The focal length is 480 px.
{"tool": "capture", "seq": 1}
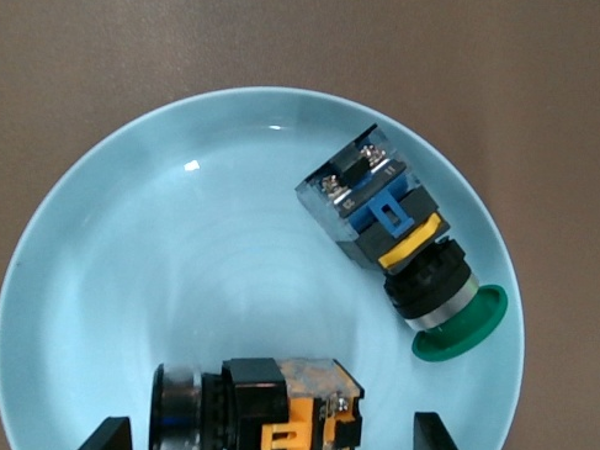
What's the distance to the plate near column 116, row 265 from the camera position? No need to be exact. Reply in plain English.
Roughly 7 inches from the viewpoint.
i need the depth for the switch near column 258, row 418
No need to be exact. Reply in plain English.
The switch near column 258, row 418 sits about 6 inches away.
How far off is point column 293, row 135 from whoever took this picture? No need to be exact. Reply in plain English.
Looks like 7 inches.
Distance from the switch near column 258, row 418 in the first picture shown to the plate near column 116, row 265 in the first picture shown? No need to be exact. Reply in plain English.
My estimate is 3 inches.
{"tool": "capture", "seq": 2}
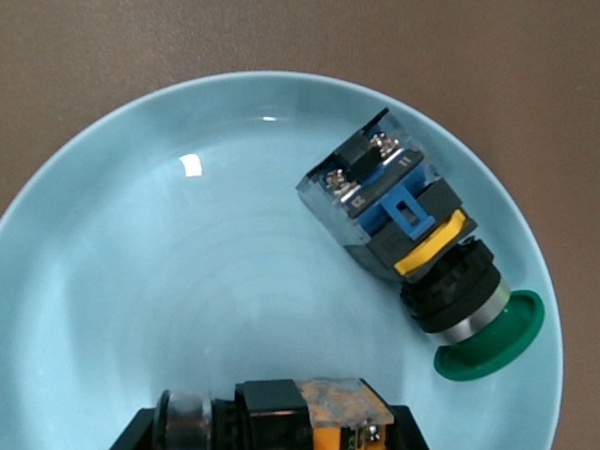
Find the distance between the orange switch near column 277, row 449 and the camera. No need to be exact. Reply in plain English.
The orange switch near column 277, row 449 sits about 5 inches away.
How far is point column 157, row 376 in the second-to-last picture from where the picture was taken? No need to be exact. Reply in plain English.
Point column 157, row 376 in the second-to-last picture sits about 6 inches away.
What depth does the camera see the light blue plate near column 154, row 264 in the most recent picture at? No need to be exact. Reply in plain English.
It's 6 inches away.
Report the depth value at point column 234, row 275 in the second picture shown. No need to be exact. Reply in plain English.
That's 6 inches.
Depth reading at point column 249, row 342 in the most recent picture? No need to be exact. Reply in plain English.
It's 6 inches away.
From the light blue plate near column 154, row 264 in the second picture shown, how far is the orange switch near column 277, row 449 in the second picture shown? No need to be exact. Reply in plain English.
I'd say 3 inches.
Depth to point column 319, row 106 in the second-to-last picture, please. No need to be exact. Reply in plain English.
I'd say 7 inches.
